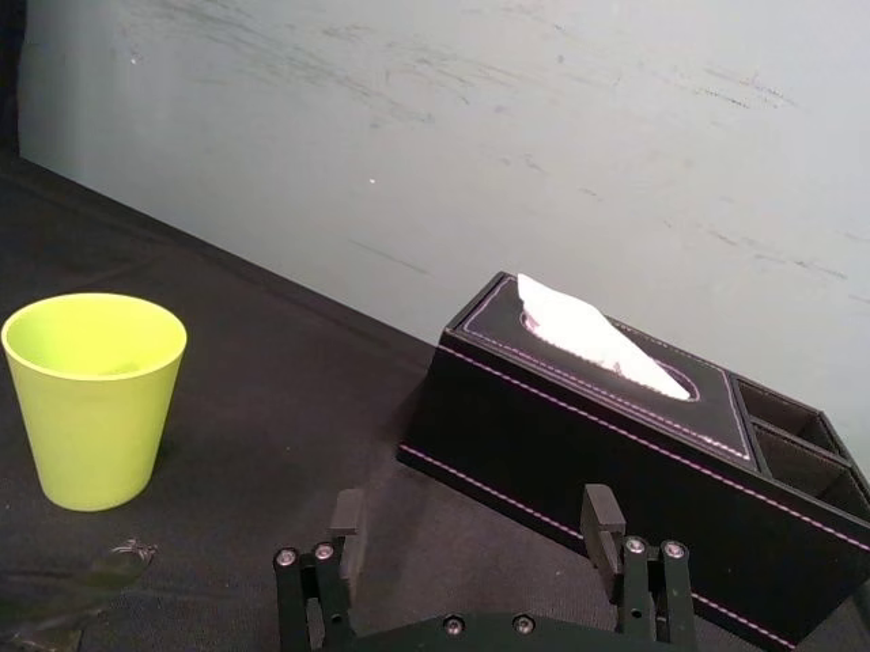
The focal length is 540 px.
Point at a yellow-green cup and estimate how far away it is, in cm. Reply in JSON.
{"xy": [95, 400], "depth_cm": 19.8}
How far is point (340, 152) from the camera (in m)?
0.697
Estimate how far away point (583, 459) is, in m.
0.282
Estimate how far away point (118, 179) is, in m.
0.836
